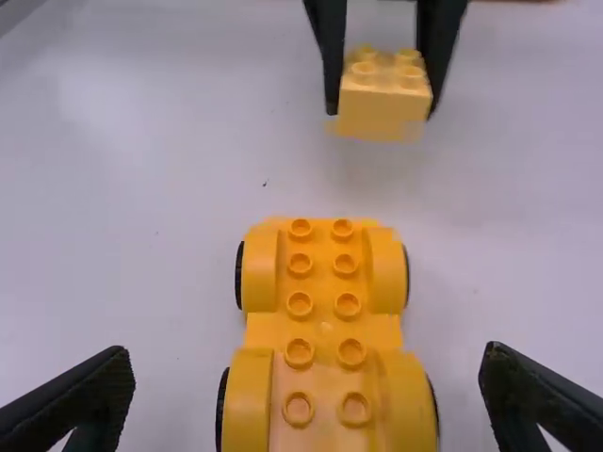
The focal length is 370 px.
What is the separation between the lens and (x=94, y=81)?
25.0 cm

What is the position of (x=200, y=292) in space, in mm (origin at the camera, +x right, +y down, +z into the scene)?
(-42, 26, 153)

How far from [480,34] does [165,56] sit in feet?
0.81

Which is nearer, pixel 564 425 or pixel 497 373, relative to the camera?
pixel 564 425

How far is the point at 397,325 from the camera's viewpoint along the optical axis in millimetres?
122

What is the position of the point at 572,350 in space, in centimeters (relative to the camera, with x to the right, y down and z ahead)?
(10.2, 4.6, 13.8)

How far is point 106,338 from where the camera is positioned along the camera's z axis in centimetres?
14.0

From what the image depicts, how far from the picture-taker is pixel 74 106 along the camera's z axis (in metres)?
0.23

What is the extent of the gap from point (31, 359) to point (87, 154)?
115 mm

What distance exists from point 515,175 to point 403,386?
0.482ft

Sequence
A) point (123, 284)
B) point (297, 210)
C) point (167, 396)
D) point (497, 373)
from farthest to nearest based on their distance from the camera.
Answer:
point (297, 210), point (123, 284), point (167, 396), point (497, 373)

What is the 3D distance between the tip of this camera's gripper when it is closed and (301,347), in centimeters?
2.2

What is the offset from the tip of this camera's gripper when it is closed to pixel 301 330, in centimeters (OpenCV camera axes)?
(-0.1, -0.2, 2.6)

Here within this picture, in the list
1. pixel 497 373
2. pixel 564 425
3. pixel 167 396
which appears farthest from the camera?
pixel 167 396

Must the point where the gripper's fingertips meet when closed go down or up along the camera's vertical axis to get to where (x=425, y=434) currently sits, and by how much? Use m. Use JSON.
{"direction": "down", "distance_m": 0.017}

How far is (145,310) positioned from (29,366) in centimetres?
4.3

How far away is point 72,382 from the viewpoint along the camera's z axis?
0.07m

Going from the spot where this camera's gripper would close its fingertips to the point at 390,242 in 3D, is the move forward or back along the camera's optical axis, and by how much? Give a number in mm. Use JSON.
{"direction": "forward", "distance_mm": 37}

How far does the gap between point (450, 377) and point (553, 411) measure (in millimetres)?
68

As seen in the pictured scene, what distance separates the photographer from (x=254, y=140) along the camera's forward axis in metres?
0.21

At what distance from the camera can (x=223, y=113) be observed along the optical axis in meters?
0.23

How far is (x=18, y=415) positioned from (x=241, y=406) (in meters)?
0.05

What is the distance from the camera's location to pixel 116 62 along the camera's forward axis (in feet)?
0.87

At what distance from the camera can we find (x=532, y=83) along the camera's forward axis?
0.827ft

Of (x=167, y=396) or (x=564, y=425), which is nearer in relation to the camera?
(x=564, y=425)

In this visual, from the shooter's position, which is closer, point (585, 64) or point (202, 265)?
point (202, 265)

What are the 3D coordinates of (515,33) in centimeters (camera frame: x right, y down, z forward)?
(17.3, -16.0, 29.7)
